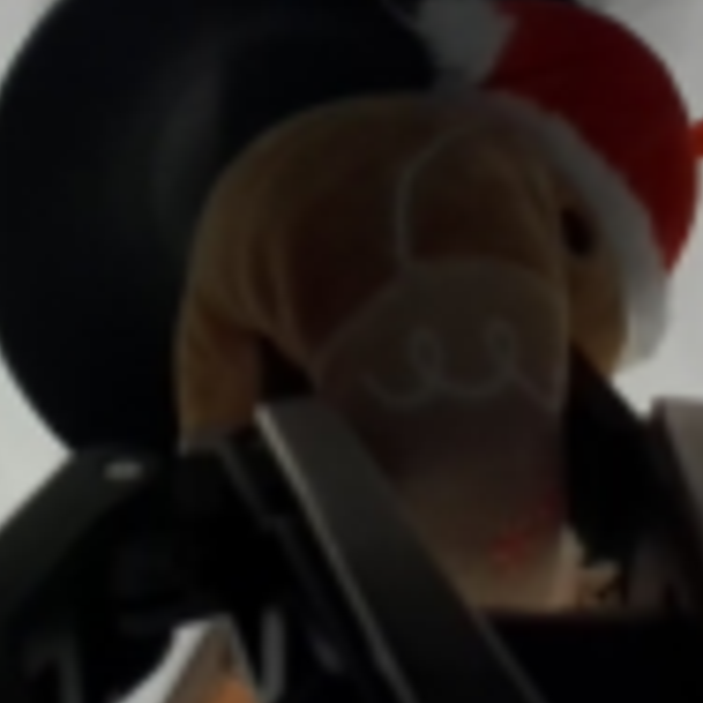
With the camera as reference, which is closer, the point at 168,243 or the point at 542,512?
the point at 542,512

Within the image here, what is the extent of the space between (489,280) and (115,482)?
61 mm

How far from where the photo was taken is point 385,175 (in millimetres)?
137

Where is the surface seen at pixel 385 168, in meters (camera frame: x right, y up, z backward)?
(0.005, 0.028, -0.138)

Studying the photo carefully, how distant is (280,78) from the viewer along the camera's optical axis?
0.26 meters

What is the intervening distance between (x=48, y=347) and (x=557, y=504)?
15.9 centimetres

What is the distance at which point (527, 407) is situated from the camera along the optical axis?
13.0 cm

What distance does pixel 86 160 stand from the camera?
0.815 ft

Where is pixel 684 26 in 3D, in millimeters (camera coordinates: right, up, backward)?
(99, 98, -276)

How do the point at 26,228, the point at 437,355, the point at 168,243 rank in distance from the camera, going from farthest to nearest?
the point at 168,243, the point at 26,228, the point at 437,355

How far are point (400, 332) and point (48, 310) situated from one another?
0.482 ft

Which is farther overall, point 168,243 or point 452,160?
point 168,243

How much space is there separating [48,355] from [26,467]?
0.288 feet

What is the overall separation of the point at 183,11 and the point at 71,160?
0.170 feet

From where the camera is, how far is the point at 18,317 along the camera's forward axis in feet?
0.77

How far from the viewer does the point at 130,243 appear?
273 mm

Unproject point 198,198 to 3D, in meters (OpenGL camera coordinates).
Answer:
(-0.048, 0.048, -0.276)

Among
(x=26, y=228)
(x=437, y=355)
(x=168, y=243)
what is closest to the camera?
(x=437, y=355)

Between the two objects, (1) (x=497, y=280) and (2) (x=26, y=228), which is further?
(2) (x=26, y=228)

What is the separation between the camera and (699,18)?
10.86 inches

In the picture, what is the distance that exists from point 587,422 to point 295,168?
56mm

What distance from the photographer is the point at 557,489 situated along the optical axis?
133mm

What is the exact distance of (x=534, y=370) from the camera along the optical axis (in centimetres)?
13.2
